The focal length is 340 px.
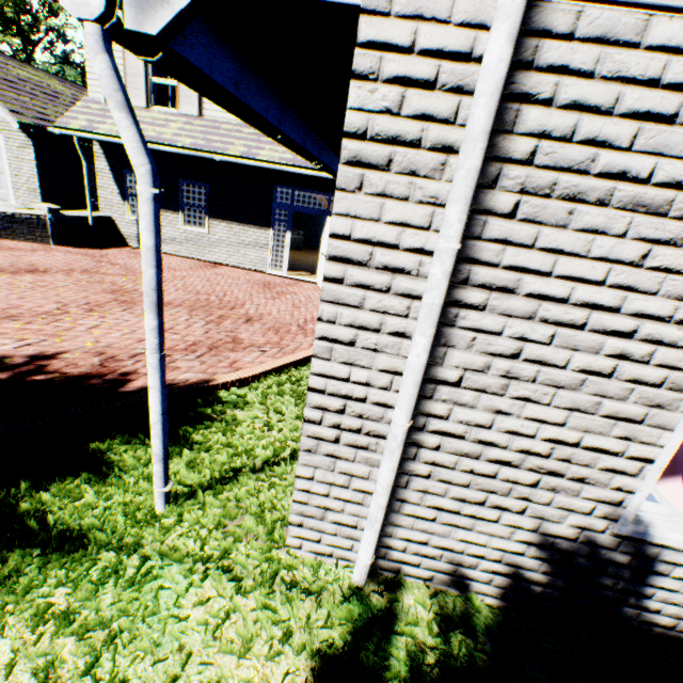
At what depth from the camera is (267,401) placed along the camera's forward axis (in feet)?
15.1

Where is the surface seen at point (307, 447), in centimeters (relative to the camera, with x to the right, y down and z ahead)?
(-23, 72, 230)

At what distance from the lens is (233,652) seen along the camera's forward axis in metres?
2.08

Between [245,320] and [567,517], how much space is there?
21.2ft

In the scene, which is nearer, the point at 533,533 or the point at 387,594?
the point at 533,533

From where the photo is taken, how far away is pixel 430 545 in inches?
96.7

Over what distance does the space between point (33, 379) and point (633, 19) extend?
573 centimetres

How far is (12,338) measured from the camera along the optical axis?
15.6ft

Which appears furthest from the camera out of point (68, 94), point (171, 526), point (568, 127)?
point (68, 94)

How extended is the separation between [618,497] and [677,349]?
99 centimetres

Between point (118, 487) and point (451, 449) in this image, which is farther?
point (118, 487)

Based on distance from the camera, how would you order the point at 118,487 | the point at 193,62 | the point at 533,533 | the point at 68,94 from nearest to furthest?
the point at 193,62 < the point at 533,533 < the point at 118,487 < the point at 68,94

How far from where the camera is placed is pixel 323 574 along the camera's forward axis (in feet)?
8.48

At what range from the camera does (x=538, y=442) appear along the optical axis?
205cm

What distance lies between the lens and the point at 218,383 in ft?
15.3

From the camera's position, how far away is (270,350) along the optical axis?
6.11 meters

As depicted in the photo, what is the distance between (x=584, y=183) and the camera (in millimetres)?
1567

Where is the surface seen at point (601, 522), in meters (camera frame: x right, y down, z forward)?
(1.66, 1.16, 2.19)

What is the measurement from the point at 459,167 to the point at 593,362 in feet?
4.14

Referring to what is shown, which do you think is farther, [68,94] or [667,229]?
[68,94]

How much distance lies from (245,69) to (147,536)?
3.63 metres

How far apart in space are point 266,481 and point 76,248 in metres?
11.6

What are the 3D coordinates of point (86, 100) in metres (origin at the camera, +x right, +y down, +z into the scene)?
(-8.19, -7.75, 10.99)
